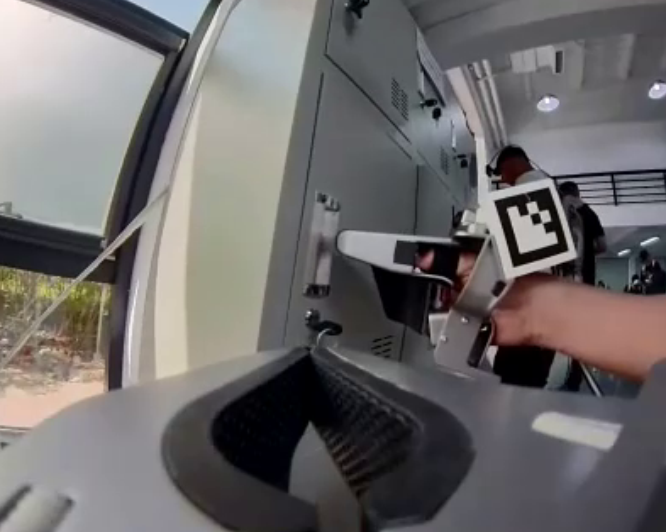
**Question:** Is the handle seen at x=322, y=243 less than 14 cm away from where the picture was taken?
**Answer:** No

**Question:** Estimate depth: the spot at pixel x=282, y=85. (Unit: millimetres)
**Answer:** 239 mm

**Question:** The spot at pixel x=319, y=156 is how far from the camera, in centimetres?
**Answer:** 25.2 cm

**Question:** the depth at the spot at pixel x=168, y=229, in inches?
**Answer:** 16.5 in

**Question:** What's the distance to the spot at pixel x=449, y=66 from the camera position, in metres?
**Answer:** 1.481 m

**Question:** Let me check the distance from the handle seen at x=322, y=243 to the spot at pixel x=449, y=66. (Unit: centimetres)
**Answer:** 208.6 cm

